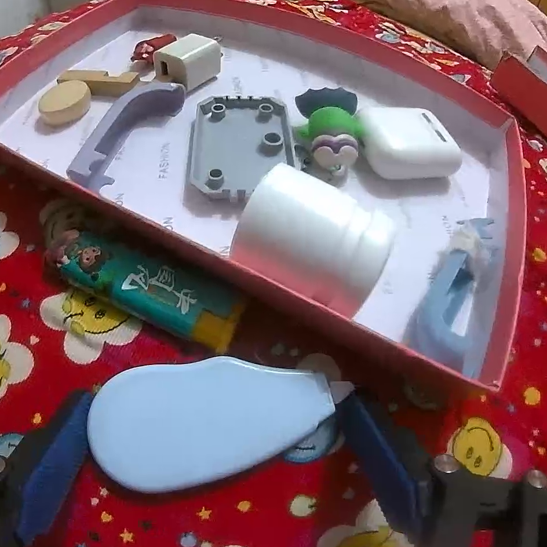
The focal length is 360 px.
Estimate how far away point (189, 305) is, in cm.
11.7
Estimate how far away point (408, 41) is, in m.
0.33
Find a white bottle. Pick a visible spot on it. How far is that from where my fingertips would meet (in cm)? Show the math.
Where the fingertips would meet: at (224, 394), depth: about 12.9 cm
White bottle: at (309, 244), depth: about 9.5 cm
Forward = object depth - fingertip depth = 9.5 - 12.9 = -3.4 cm
Right of the fingertips: about 2.3 cm
Down from the fingertips: about -5.0 cm
Total distance = sqrt(forward^2 + right^2 + down^2) = sqrt((-3.4)^2 + 2.3^2 + (-5.0)^2) = 6.5 cm
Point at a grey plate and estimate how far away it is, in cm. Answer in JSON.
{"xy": [239, 149], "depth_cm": 15.1}
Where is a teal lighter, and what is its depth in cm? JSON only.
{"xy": [152, 290], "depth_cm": 11.9}
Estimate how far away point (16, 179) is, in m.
0.15
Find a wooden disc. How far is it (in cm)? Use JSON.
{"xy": [64, 103], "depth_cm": 15.8}
